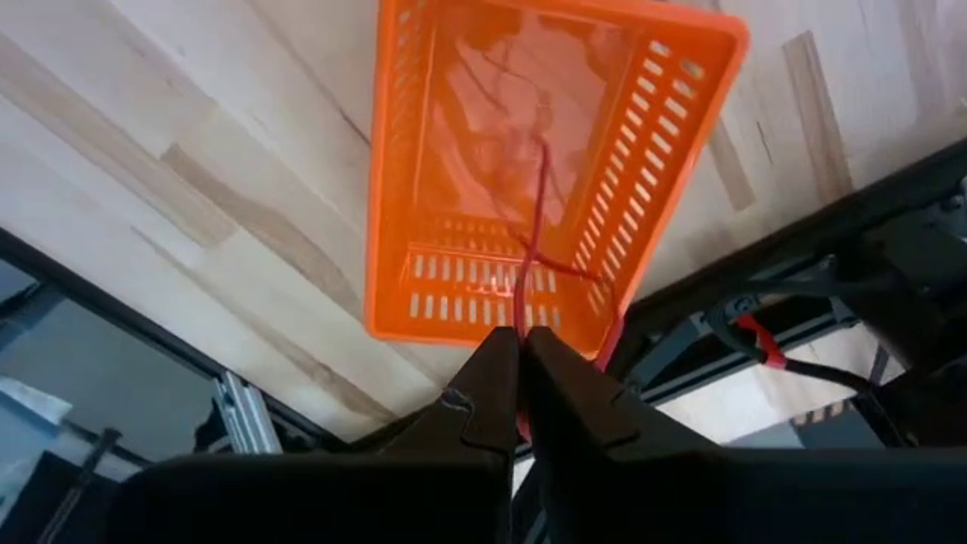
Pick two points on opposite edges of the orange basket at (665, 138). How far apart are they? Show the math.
True span ~ 11.4 cm
Edges: (370, 168), (684, 186)
Span in pixels = sqrt((684 - 370)**2 + (186 - 168)**2) = 315 px
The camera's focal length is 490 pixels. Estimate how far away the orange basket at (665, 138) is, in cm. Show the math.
Distance = focal length * true span / span in pixels = 490 * 11.4 / 315 = 17.7 cm
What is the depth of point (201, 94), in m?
0.217
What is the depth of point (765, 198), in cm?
25.0
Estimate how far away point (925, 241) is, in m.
0.212
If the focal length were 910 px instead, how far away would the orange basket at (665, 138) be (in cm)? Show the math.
Distance = focal length * true span / span in pixels = 910 * 11.4 / 315 = 32.9 cm
